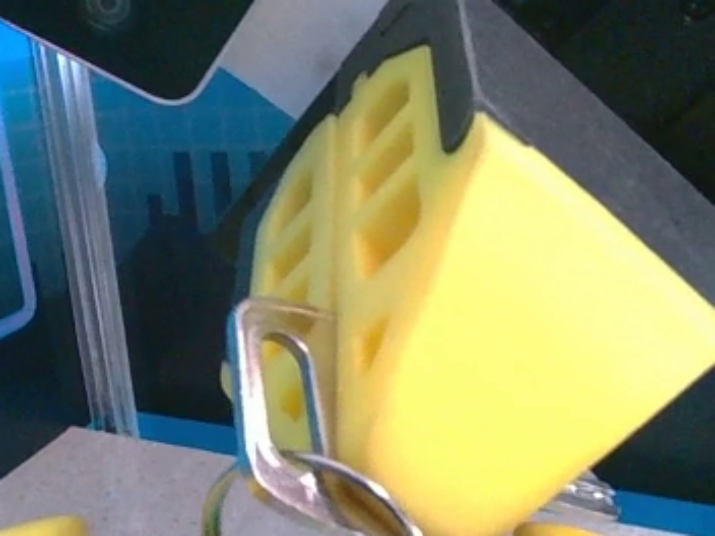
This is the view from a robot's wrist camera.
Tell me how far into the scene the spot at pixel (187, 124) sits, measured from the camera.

0.772 metres

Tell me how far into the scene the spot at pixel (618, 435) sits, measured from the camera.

0.074 metres

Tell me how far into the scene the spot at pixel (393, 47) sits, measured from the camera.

0.112 metres

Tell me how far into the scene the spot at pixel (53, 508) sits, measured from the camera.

0.710 metres

